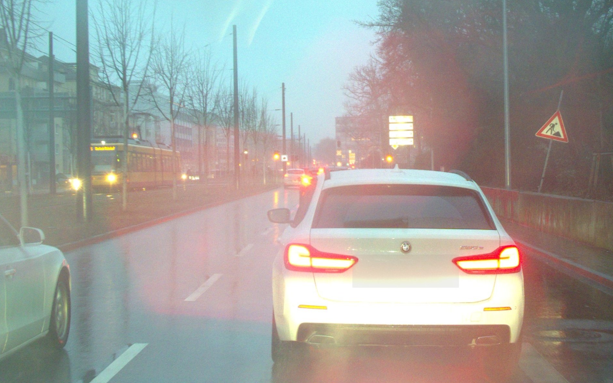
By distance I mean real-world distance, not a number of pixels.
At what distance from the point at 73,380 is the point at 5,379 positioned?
56cm

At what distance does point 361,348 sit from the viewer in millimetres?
7074

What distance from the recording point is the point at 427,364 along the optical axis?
7.03 metres

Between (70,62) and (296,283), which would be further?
(70,62)

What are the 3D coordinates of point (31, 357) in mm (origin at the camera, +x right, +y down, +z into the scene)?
(-1926, 1152, 7741)

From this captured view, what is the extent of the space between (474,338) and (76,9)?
1125cm

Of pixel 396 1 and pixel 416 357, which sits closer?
pixel 416 357

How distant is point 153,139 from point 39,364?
9.21m

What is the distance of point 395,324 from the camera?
701 centimetres

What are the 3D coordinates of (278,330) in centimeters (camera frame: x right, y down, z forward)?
(-18, 88, 710)

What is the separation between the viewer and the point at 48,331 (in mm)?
8416

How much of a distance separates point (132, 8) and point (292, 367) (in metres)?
10.7

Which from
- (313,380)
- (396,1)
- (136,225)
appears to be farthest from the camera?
(136,225)

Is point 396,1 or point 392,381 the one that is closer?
point 392,381

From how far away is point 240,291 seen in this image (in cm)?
708

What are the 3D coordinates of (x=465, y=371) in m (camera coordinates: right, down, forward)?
(1.01, 1.13, 7.01)

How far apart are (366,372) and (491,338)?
826 mm

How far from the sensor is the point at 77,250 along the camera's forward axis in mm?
19070

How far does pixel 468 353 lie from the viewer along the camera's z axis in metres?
7.04

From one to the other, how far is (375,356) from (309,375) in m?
0.44

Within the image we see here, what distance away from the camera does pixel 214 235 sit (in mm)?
7134

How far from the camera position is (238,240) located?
7.16 metres

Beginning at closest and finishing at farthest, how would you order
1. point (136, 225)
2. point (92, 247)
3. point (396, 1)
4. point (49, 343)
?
point (49, 343) → point (396, 1) → point (92, 247) → point (136, 225)
